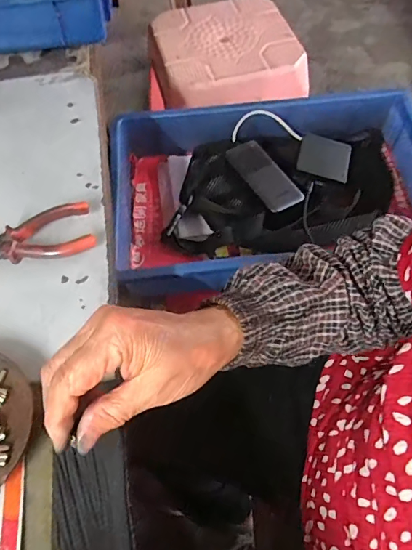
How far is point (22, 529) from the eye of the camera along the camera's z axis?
268 mm

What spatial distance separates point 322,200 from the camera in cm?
60.9

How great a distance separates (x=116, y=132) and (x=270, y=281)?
0.42 metres

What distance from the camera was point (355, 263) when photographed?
1.186ft

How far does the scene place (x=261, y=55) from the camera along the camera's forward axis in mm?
896

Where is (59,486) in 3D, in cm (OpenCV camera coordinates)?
(-10.0, 14.5, 27.5)

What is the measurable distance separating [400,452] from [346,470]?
88mm

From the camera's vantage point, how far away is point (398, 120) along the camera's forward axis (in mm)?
646

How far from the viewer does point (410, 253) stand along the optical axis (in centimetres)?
33.7

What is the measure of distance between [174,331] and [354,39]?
1915mm

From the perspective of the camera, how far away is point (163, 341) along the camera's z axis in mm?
247

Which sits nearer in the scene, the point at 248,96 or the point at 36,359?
the point at 36,359

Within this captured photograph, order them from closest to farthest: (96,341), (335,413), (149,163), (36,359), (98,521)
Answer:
(96,341) → (98,521) → (36,359) → (335,413) → (149,163)

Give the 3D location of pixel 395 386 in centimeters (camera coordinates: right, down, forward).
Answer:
(12.6, 7.6, 28.3)

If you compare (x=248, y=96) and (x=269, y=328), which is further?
(x=248, y=96)

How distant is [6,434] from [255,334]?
0.631ft

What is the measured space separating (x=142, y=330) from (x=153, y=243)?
0.39m

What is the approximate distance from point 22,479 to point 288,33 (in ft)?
3.14

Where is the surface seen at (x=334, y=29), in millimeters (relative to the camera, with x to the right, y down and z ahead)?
(510, -971, 1803)

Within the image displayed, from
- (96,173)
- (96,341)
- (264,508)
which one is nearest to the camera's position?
(96,341)

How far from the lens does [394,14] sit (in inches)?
69.98

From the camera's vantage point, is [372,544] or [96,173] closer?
[372,544]

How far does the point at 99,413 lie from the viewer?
238 mm
